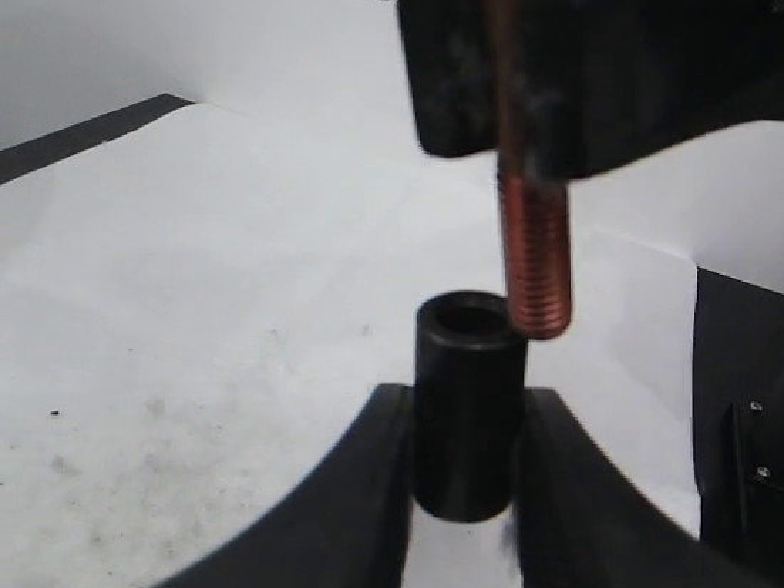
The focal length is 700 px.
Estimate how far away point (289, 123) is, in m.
0.817
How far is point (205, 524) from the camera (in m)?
0.361
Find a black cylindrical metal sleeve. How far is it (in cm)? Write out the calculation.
Position in the image: (470, 383)
Endpoints: (465, 522), (473, 293)
Size in pixels = √((473 - 465)² + (522 - 293)²) = 229 px
Actual size ≈ 3.8 cm
Depth = focal length × actual size / size in pixels = 700 × 3.8 / 229 = 11.6 cm
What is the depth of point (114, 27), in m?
0.824
